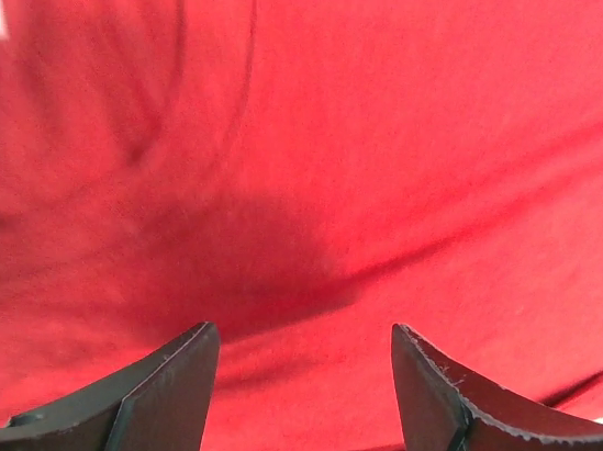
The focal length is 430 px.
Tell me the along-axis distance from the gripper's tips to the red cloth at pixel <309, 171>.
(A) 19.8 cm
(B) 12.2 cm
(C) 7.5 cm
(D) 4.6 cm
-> (D) 4.6 cm
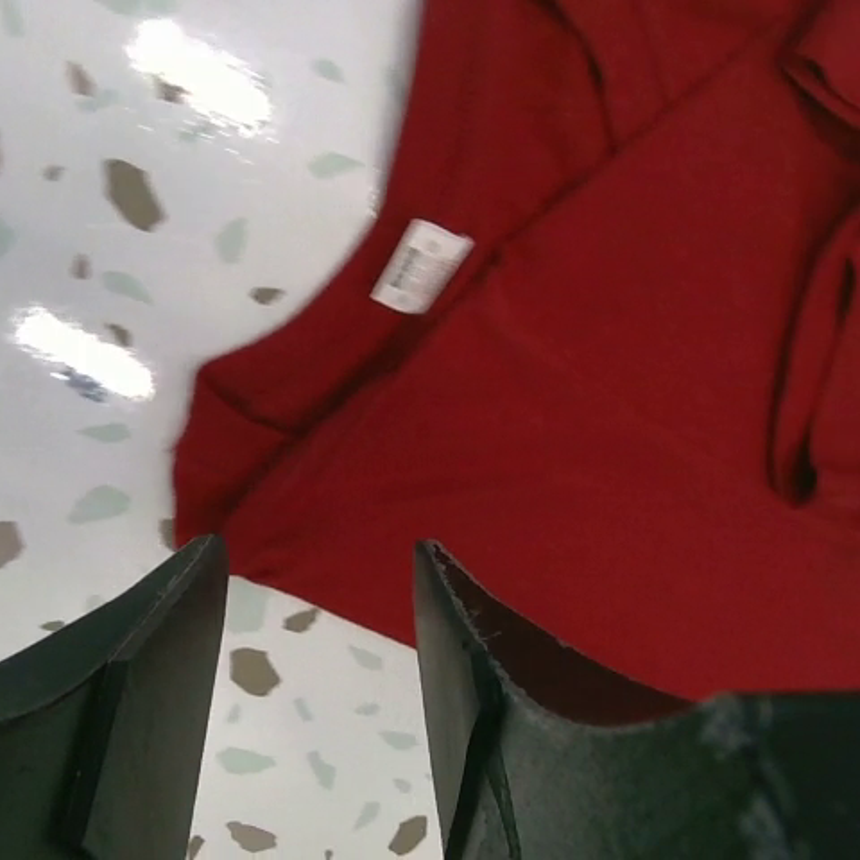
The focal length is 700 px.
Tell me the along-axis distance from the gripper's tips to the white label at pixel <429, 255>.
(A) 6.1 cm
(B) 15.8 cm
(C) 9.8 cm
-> (C) 9.8 cm
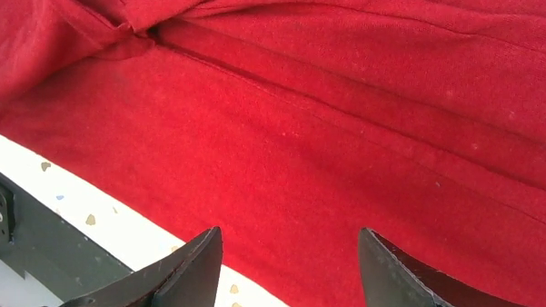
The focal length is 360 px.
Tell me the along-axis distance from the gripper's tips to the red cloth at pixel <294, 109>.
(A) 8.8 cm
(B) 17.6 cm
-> (A) 8.8 cm
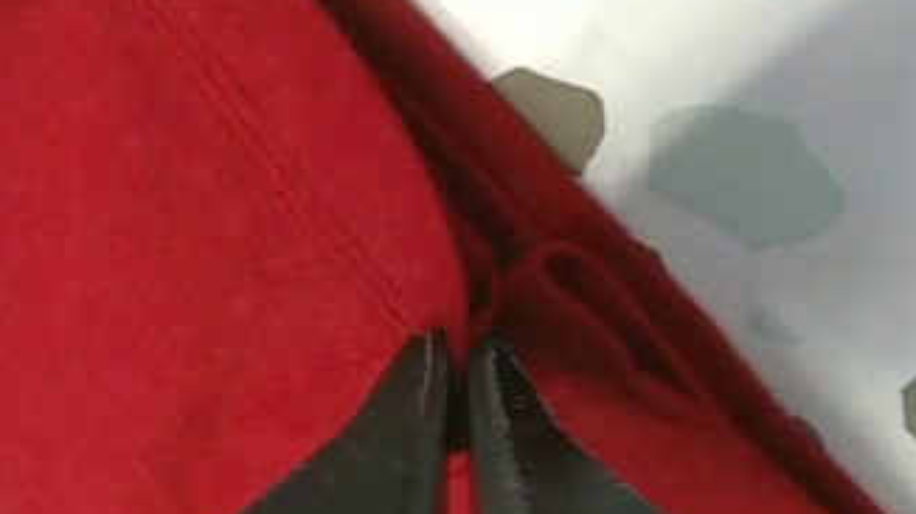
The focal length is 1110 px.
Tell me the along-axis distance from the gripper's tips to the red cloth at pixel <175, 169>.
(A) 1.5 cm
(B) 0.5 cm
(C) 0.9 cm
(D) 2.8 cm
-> (D) 2.8 cm
